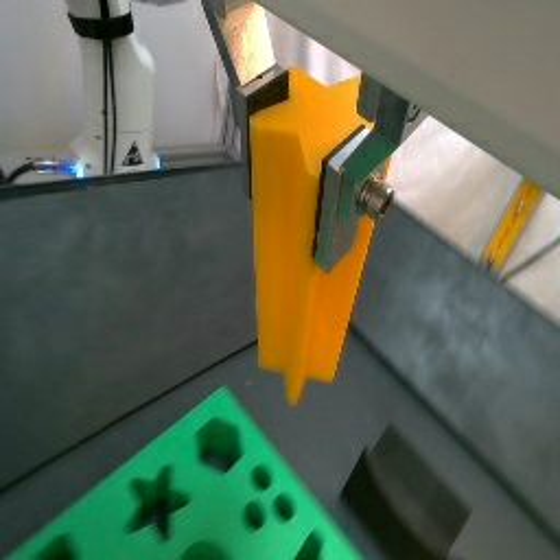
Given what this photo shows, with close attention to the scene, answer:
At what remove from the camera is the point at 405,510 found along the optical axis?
0.425 m

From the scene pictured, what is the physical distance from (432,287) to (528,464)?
0.793 feet

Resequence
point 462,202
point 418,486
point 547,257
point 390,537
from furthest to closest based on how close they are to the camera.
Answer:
1. point 462,202
2. point 547,257
3. point 418,486
4. point 390,537

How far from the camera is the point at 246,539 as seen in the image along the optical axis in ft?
1.027

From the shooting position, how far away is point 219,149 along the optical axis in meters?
1.090

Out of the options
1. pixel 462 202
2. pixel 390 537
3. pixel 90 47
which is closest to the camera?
pixel 390 537

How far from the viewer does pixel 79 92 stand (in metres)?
0.807

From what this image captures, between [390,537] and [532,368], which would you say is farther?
[532,368]

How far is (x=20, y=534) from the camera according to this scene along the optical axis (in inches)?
12.30

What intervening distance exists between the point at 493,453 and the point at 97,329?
56.9 centimetres

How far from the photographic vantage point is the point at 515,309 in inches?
22.01

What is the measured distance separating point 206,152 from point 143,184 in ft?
2.129

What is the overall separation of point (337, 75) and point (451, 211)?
37.3 cm

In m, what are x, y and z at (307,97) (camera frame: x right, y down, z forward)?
(0.014, -0.057, 0.140)

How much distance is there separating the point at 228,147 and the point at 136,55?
0.603 m

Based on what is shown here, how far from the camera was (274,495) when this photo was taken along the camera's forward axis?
1.137 ft

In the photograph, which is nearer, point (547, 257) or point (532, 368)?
point (532, 368)

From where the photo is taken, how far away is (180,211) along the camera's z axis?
0.474 m

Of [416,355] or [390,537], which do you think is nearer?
[390,537]

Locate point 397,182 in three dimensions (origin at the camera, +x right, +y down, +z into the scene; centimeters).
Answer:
(27.7, -16.8, 76.5)

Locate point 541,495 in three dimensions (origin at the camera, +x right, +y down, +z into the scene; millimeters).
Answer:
(379, 226, 481)

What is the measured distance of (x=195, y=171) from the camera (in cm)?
50.9

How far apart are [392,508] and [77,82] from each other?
902 mm
